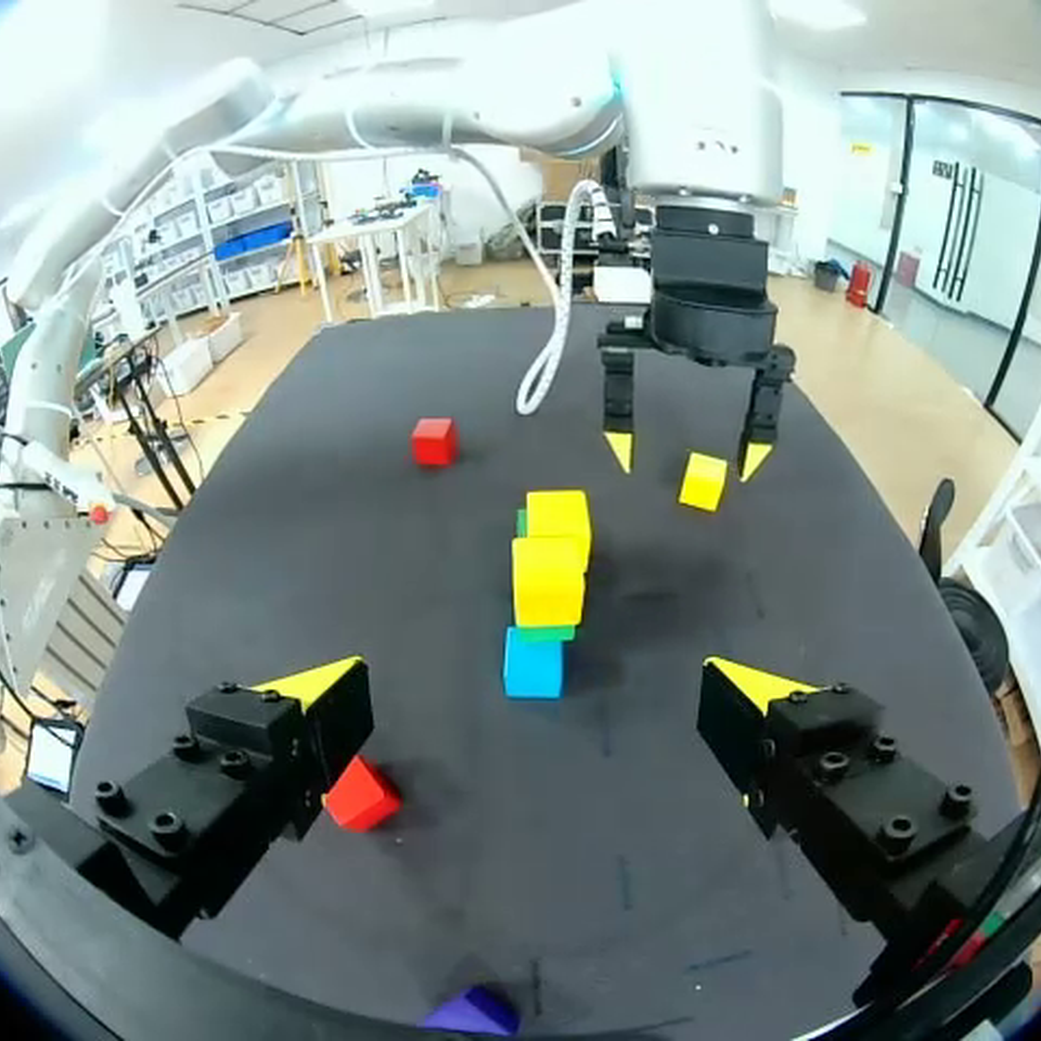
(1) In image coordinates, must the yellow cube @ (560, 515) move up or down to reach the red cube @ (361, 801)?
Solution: down
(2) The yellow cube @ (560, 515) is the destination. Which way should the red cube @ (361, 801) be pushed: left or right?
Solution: right
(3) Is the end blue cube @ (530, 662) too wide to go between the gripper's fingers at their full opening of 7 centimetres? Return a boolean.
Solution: False
